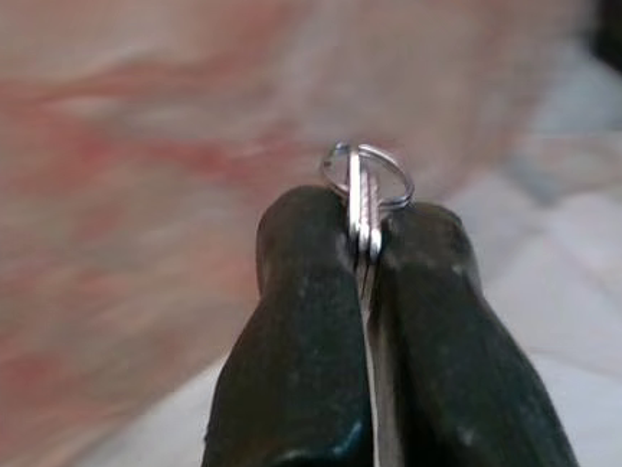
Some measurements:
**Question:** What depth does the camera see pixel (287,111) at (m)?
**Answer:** About 0.409 m.

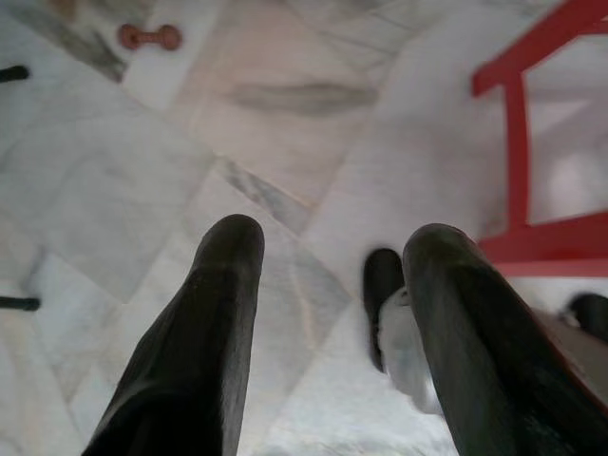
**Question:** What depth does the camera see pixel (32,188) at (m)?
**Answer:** About 0.792 m.

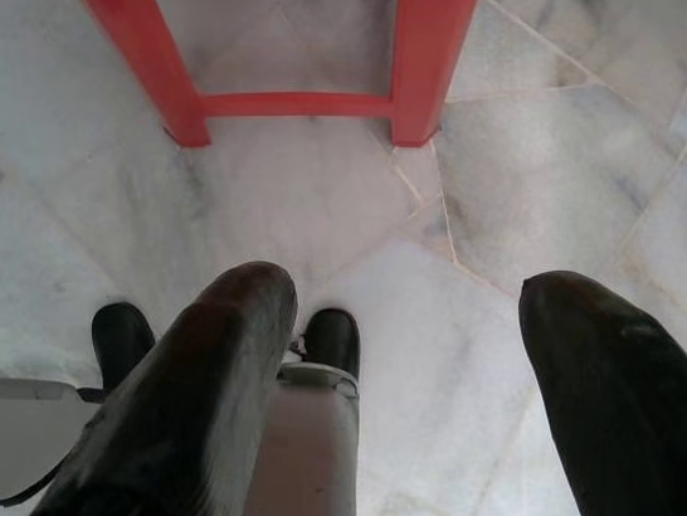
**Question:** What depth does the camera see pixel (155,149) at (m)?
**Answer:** About 0.647 m.

